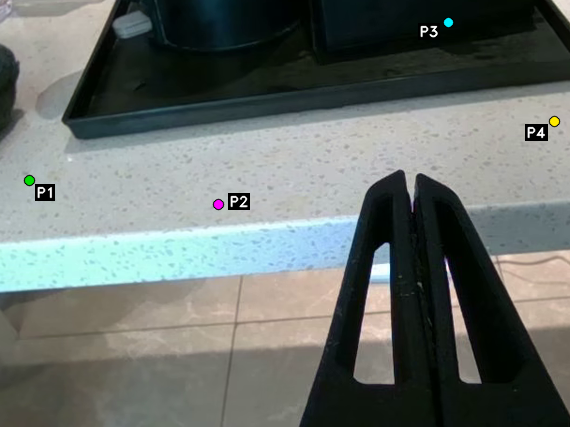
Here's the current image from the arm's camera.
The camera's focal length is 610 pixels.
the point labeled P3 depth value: 47.0 cm
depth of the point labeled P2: 35.6 cm
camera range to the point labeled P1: 40.0 cm
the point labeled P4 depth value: 38.1 cm
